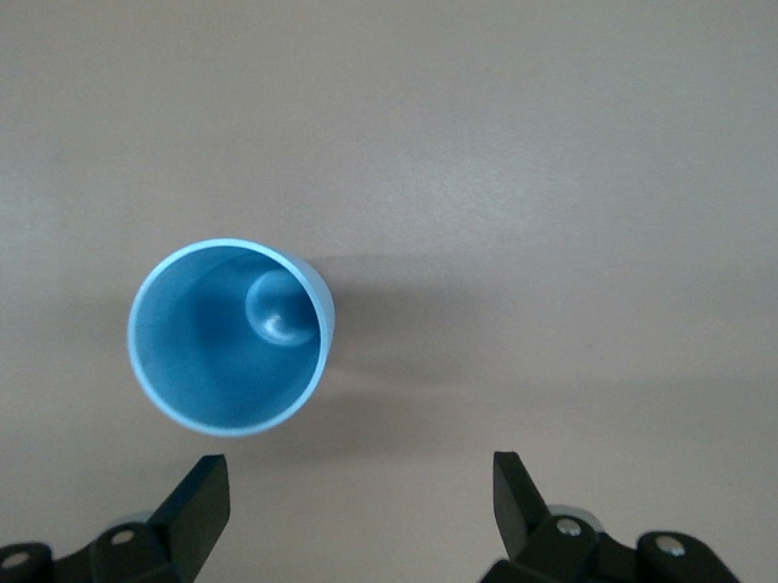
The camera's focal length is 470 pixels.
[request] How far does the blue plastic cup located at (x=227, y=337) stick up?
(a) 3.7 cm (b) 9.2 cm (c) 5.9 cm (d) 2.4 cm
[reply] b
